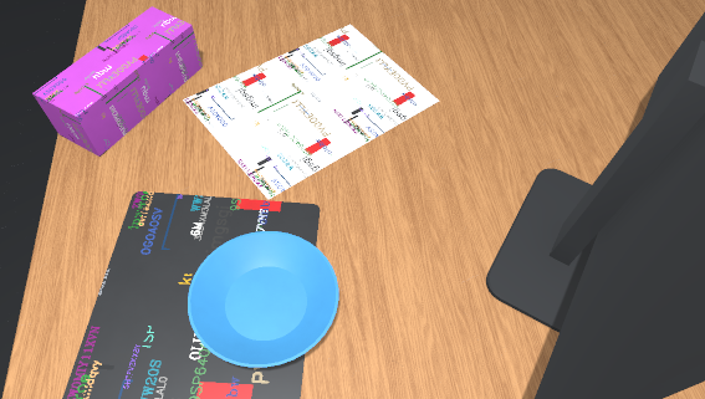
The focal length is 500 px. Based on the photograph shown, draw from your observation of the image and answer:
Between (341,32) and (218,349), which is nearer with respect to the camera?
(218,349)

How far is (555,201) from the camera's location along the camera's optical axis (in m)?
0.636

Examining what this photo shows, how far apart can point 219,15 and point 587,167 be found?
60.4 centimetres

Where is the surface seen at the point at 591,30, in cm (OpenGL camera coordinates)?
(40.8, 28.6, -86.2)

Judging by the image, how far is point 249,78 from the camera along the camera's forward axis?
0.749 metres

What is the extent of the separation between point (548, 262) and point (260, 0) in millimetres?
617

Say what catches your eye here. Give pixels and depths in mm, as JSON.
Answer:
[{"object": "plate", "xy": [262, 298], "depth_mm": 546}, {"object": "box", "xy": [121, 81], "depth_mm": 632}]

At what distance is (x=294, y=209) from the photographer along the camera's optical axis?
2.037 feet

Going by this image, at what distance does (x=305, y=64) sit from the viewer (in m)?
0.774

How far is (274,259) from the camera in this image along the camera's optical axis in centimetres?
57.1

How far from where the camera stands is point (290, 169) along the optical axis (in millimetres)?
657

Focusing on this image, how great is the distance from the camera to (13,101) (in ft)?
5.754

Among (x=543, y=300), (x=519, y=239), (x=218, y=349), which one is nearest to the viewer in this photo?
(x=218, y=349)

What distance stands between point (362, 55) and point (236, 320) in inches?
18.02

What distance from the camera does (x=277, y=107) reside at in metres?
0.719

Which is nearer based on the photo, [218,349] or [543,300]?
[218,349]

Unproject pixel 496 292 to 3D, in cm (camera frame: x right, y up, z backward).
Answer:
(16.4, -10.6, -55.8)

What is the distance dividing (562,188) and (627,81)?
275mm
